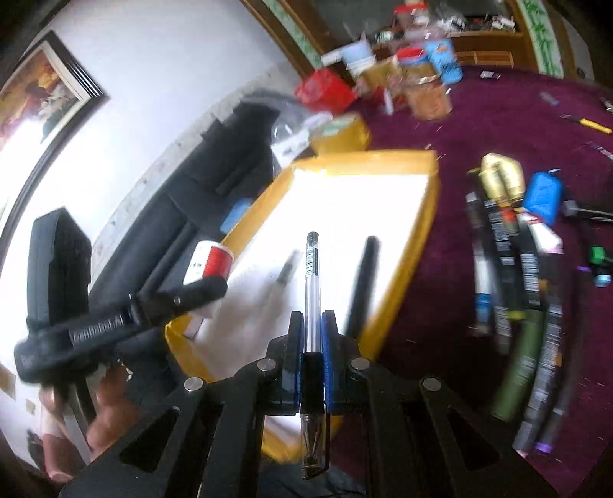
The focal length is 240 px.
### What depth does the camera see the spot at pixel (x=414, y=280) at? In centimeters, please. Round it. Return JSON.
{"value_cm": 19}

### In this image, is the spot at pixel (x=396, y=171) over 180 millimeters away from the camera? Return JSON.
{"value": true}

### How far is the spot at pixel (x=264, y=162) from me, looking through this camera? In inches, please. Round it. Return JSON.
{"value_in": 47}

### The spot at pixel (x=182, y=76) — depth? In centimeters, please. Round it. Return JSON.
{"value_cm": 97}

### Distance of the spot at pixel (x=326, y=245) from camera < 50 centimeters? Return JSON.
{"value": true}

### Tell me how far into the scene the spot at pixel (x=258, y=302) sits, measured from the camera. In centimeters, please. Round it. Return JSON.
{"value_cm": 25}

